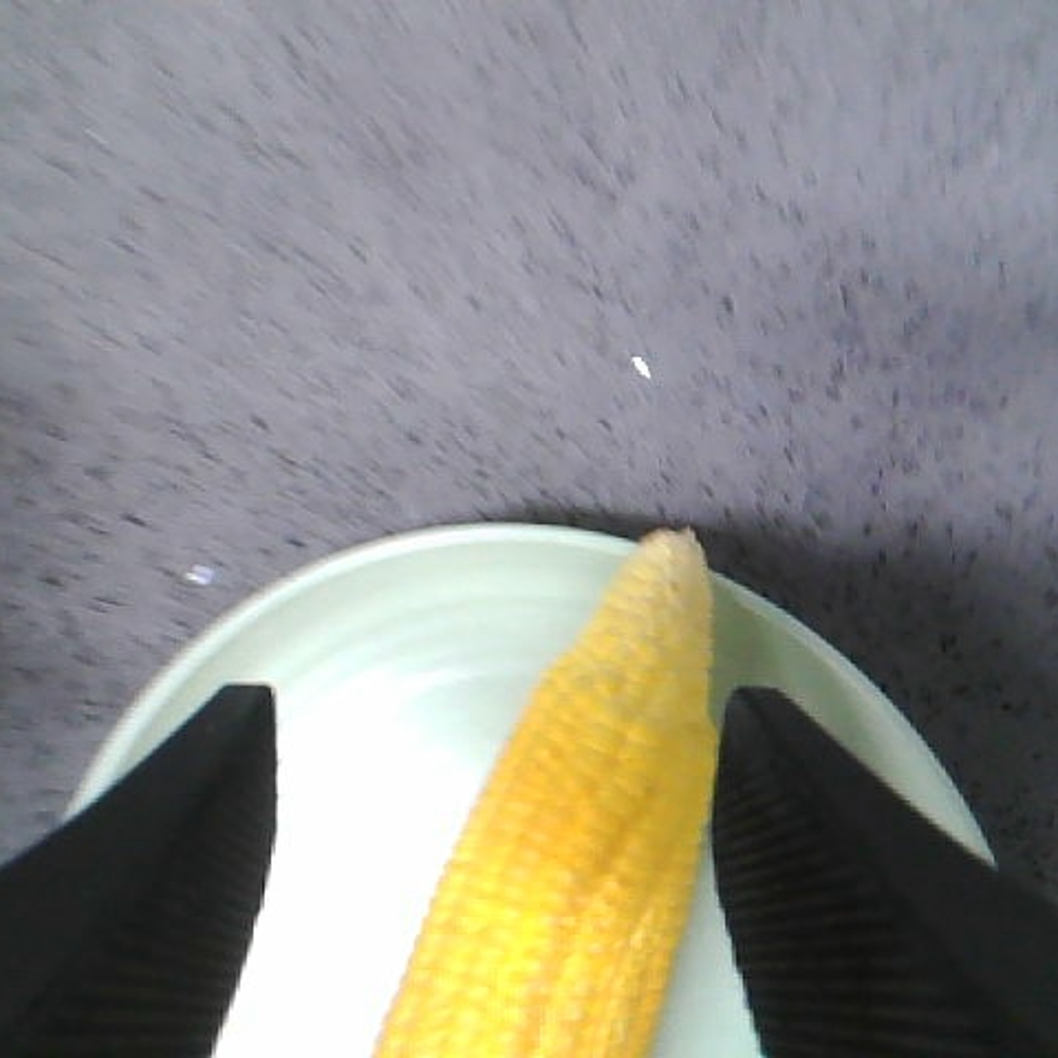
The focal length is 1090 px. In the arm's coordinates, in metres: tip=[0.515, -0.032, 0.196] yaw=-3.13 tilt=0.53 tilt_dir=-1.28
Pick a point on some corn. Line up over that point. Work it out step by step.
Corn: at (556, 920)
Where the gripper would land: (565, 718)
Offset right in the image ~ 0.000 m
Offset up in the image ~ -0.035 m
Image right, in the arm's axes = (cos(yaw), sin(yaw)) = (cos(-3.13), sin(-3.13)) = (-1.000, -0.012)
Image up, in the arm's axes = (-sin(yaw), cos(yaw)) = (0.012, -1.000)
Move = offset right * image right + offset up * image up = 0.000 * (-1.000, -0.012) + (-0.035) * (0.012, -1.000) = (0.000, 0.035) m
Target = tip + move = (0.515, -0.032) + (0.000, 0.035) = (0.515, 0.003) m
Length of the move = sqrt(0.000**2 + 0.035**2) = 0.035 m
Already lined up (within 0.02 m)? 0.035 >= 0.02, so no
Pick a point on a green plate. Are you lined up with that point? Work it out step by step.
Green plate: at (404, 651)
Where the gripper would land: (565, 718)
Offset right in the image ~ -0.039 m
Offset up in the image ~ 0.012 m
Image right, in the arm's axes = (cos(yaw), sin(yaw)) = (cos(-3.13), sin(-3.13)) = (-1.000, -0.012)
Image up, in the arm's axes = (-sin(yaw), cos(yaw)) = (0.012, -1.000)
Move = offset right * image right + offset up * image up = -0.039 * (-1.000, -0.012) + 0.012 * (0.012, -1.000) = (0.039, -0.012) m
Target = tip + move = (0.515, -0.032) + (0.039, -0.012) = (0.554, -0.044) m
Length of the move = sqrt(0.039**2 + (-0.012)**2) = 0.041 m
Lined up (within 0.02 m)? 0.041 >= 0.02, so no
